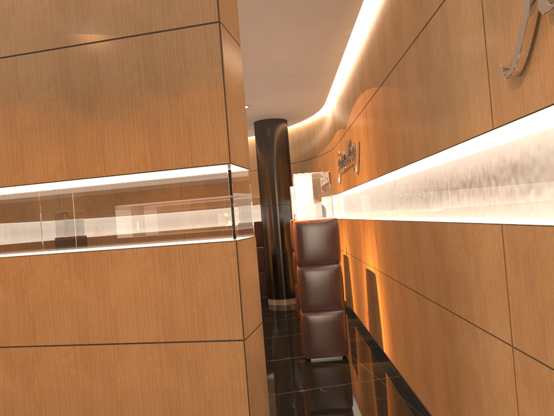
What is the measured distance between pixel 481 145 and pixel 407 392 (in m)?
2.61

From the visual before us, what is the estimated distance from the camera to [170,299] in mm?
2564

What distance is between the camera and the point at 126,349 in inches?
103

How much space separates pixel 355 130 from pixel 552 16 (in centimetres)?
405

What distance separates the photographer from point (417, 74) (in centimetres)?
303

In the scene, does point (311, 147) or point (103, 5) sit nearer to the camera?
point (103, 5)

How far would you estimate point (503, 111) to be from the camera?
6.34ft

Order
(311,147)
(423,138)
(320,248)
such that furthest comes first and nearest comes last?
(311,147) → (320,248) → (423,138)

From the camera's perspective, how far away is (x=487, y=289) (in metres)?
2.23

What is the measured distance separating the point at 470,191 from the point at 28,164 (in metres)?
2.40

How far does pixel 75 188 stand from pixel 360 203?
364cm

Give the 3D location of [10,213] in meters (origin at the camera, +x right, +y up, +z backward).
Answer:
(-1.54, -0.03, -2.76)

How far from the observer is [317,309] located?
5078 mm

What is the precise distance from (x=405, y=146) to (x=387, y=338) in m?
2.12

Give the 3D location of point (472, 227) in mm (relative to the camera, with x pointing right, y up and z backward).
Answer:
(955, -96, -2342)

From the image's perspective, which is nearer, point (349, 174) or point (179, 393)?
point (179, 393)

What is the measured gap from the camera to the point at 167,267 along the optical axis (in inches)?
101

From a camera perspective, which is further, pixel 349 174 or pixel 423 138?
pixel 349 174

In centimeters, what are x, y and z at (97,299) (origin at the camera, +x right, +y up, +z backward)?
(-99, -50, -265)

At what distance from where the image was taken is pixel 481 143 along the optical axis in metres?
2.17

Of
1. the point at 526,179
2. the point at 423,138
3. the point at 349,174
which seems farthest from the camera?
the point at 349,174

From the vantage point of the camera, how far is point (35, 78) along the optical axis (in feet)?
8.96

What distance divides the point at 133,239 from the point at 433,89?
1.89 m
